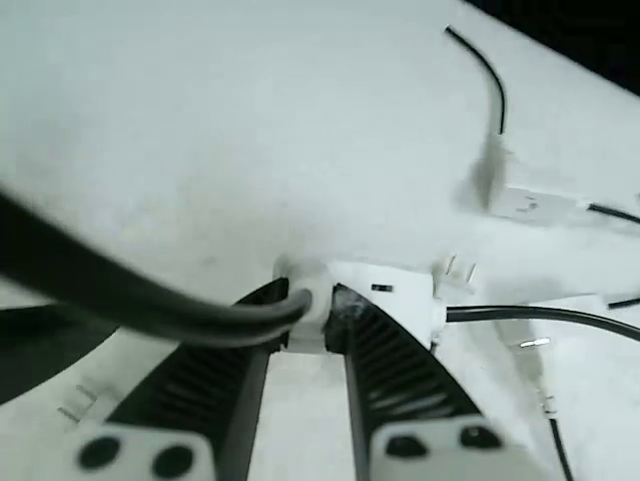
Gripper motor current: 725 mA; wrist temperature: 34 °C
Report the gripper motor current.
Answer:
The gripper motor current is 725 mA.
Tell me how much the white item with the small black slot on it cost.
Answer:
The photo doesn't show what it cost, so I can't tell.
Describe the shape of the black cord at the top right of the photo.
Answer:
It is long and thin, with a curve in it.
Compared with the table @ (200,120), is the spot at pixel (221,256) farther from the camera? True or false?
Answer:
false
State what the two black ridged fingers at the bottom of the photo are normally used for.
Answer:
gripping and holding objects
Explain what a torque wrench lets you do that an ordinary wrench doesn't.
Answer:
It lets you tighten a bolt to a specific, measured torque.
